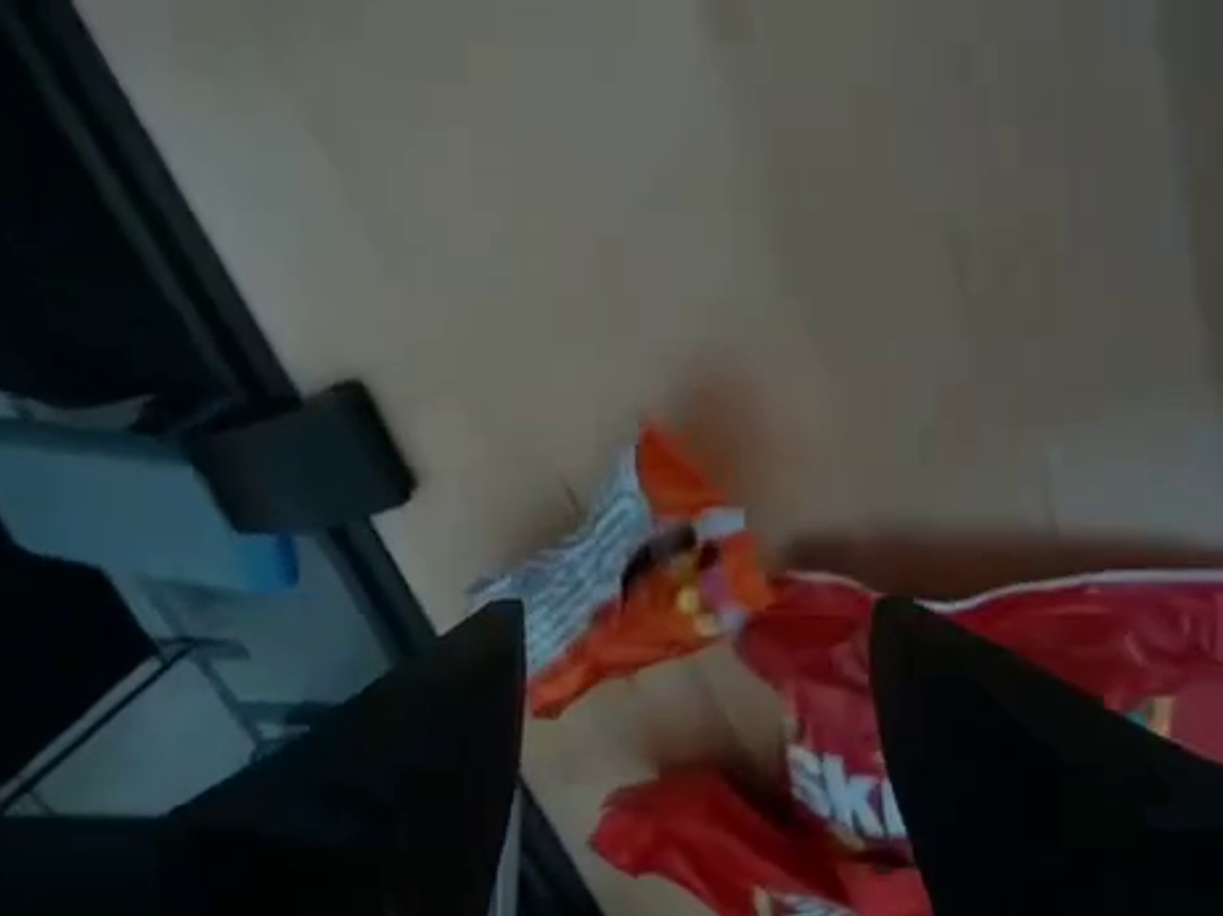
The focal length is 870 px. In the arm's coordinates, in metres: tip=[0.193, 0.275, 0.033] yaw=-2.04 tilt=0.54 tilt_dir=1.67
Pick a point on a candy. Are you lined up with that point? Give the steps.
Candy: at (636, 575)
Where the gripper would land: (740, 538)
Gap right in the image ≈ -0.015 m
Gap up in the image ≈ -0.011 m
Image right, in the arm's axes = (cos(yaw), sin(yaw)) = (cos(-2.04), sin(-2.04)) = (-0.452, -0.892)
Image up, in the arm's axes = (-sin(yaw), cos(yaw)) = (0.892, -0.452)
Move = gap right * image right + gap up * image up = -0.015 * (-0.452, -0.892) + (-0.011) * (0.892, -0.452) = (-0.003, 0.018) m
Goal = tip + move = (0.193, 0.275) + (-0.003, 0.018) = (0.190, 0.293) m
Distance to move = sqrt((-0.003)^2 + 0.018^2) = 0.018 m
Lined up (within 0.02 m)? 0.018 < 0.02, so yes
